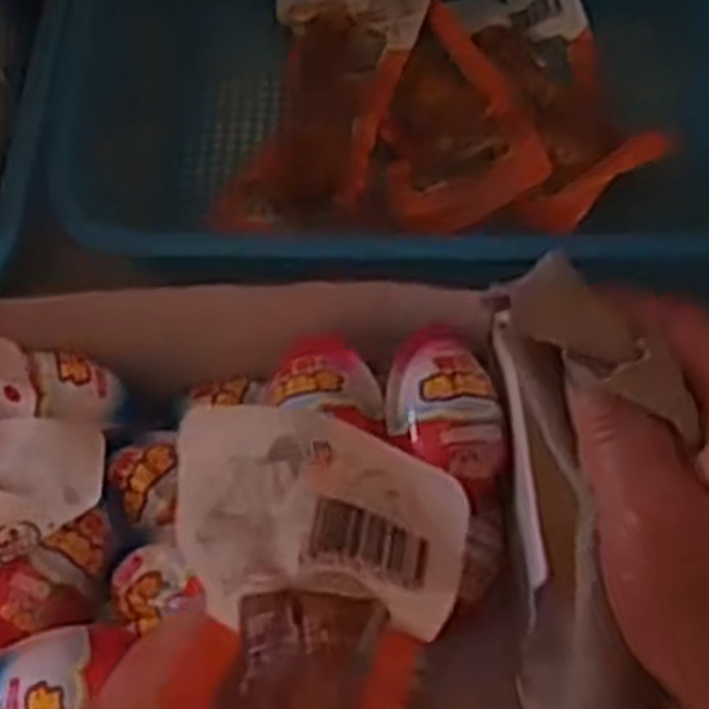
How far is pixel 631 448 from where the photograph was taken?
34.6 cm

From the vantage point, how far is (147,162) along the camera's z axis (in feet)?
1.899

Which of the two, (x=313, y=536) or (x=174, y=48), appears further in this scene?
(x=174, y=48)

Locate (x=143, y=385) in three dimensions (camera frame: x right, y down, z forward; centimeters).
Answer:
(-8.9, 1.3, 51.0)

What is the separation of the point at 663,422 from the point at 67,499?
211mm

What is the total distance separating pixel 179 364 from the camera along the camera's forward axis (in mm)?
504

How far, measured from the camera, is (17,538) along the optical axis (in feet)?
1.365

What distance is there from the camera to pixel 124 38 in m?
0.580

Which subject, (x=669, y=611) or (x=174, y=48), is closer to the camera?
(x=669, y=611)

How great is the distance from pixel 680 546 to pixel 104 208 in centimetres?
32.0

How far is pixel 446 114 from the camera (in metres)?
0.588

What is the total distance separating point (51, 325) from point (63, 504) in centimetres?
8.2

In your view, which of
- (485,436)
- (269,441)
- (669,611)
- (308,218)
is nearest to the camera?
(269,441)

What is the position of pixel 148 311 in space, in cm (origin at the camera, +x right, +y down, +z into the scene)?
(-8.3, -1.7, 49.2)

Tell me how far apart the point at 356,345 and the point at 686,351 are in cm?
16.9

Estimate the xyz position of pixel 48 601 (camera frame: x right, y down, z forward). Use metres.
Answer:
(-0.109, 0.088, 0.430)

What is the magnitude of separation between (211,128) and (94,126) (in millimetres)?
78

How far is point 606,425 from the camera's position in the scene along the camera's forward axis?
353mm

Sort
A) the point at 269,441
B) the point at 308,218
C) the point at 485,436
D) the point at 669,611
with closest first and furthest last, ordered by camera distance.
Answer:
the point at 269,441 → the point at 669,611 → the point at 485,436 → the point at 308,218

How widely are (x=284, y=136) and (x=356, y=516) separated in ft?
1.077

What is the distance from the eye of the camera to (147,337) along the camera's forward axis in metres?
0.495

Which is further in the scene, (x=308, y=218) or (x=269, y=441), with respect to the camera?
(x=308, y=218)

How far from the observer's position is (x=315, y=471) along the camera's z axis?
0.300m
